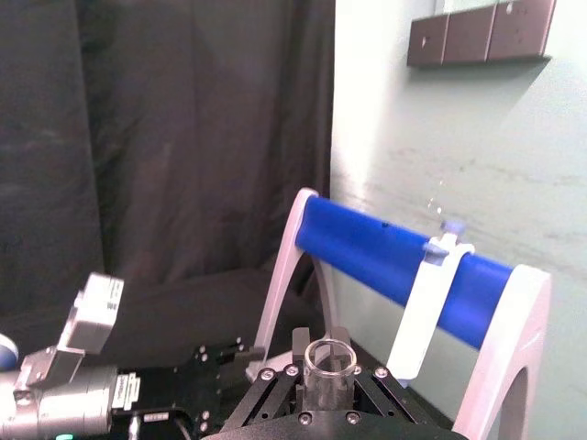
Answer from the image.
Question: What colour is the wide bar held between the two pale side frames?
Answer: The wide bar is blue.

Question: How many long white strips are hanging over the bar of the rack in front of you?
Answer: One

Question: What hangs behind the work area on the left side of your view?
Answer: A dark curtain or cloth hangs there.

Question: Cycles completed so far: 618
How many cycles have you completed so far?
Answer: I have completed 618 cycles so far.

Question: Which of the two, the spot at (323, 360) or the spot at pixel (148, 368), is further from the camera?
Answer: the spot at pixel (148, 368)

